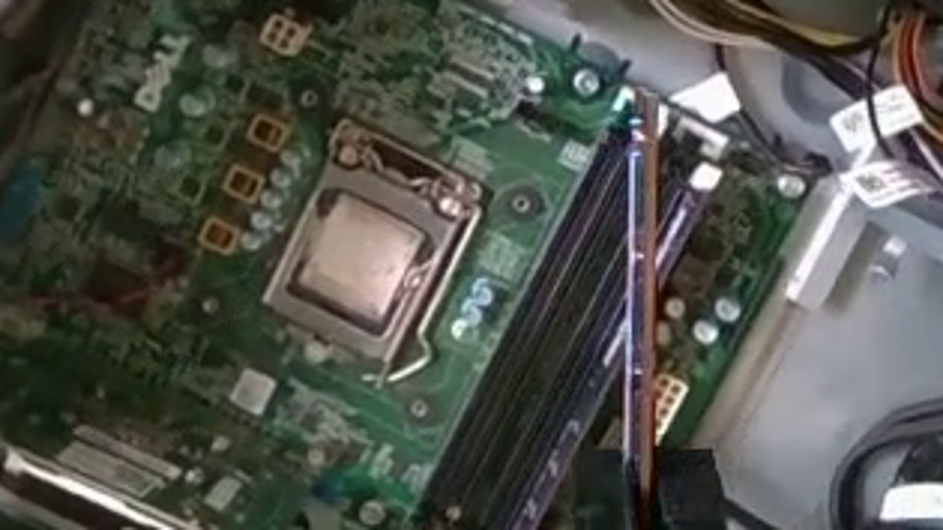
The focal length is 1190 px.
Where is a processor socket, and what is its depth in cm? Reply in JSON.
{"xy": [372, 250], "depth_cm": 37.6}
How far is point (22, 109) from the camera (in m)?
0.318
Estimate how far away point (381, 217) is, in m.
0.375
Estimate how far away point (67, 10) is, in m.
0.313
